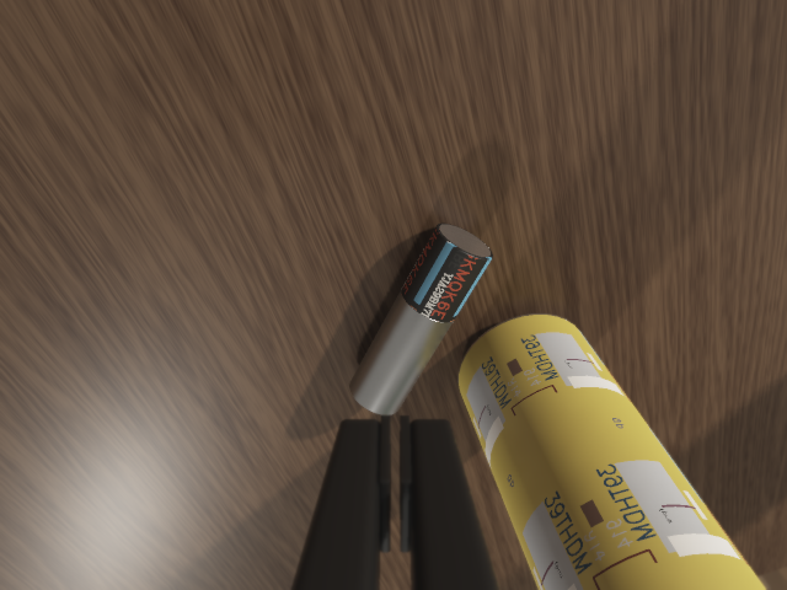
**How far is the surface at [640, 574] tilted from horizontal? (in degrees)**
about 90°

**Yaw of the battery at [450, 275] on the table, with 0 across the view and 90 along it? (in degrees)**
about 64°

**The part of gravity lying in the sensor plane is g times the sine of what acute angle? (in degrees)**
about 35°

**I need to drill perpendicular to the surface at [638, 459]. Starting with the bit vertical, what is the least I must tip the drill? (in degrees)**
about 90°

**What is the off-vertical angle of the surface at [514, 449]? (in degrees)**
about 0°

